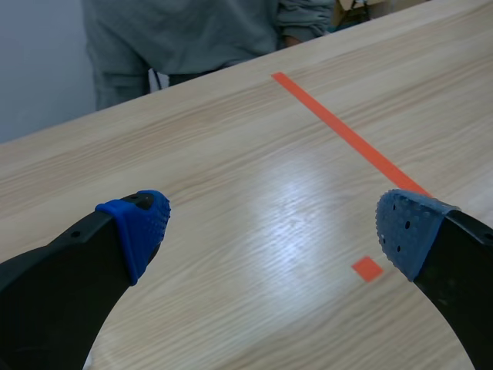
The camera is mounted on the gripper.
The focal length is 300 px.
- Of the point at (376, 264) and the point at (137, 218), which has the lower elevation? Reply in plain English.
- The one that's lower is the point at (376, 264).
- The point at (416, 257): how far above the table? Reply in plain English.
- The point at (416, 257) is 6.3 inches above the table.
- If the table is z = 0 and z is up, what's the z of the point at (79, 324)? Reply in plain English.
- The point at (79, 324) is 6.7 inches above the table.
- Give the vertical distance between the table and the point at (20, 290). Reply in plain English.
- Measured up from the table, the point at (20, 290) is at 7.6 inches.
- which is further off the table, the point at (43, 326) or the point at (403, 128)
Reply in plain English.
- Of the point at (43, 326) and the point at (403, 128), the point at (43, 326) is higher.
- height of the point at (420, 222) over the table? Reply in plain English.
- The point at (420, 222) is 6.6 inches above the table.
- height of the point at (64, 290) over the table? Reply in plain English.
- Relative to the table, the height of the point at (64, 290) is 7.1 inches.
